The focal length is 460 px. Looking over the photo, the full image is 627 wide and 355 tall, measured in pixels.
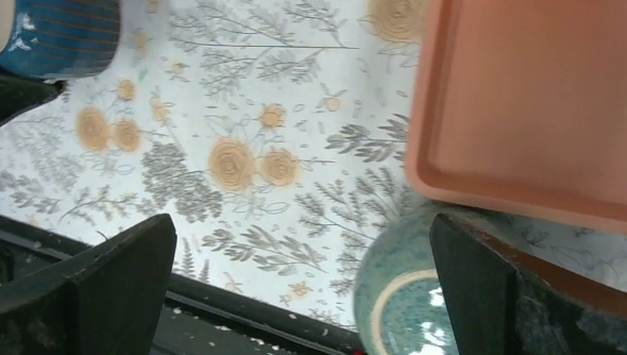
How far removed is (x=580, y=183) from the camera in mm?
257

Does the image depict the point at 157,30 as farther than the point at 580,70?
Yes

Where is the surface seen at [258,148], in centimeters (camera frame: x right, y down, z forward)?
(-4.2, -2.2, 34.8)

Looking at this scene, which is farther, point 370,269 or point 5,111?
point 5,111

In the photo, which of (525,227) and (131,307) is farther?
(525,227)

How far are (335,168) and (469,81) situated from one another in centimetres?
10.9

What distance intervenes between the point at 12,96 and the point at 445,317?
1.002ft

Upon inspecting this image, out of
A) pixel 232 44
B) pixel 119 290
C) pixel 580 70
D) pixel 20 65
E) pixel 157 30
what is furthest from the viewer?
pixel 157 30

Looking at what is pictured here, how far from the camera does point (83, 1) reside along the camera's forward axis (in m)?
0.287

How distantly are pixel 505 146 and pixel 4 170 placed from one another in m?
0.475

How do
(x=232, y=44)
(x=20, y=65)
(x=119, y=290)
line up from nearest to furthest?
(x=119, y=290)
(x=20, y=65)
(x=232, y=44)

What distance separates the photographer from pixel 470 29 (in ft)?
0.856

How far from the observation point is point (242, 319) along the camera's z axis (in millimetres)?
394

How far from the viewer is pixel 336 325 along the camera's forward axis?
35.8cm

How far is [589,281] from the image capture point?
9.0cm

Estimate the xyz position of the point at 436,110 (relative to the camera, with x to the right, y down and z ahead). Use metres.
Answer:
(0.073, -0.040, 0.274)

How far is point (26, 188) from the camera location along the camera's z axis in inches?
18.10

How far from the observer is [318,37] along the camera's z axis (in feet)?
1.025

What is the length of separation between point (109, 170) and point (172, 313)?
141 millimetres

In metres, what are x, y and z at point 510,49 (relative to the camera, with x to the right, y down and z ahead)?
(0.110, -0.072, 0.256)

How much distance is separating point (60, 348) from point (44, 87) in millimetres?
290

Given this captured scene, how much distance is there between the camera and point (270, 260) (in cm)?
36.7

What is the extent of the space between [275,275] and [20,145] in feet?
0.969
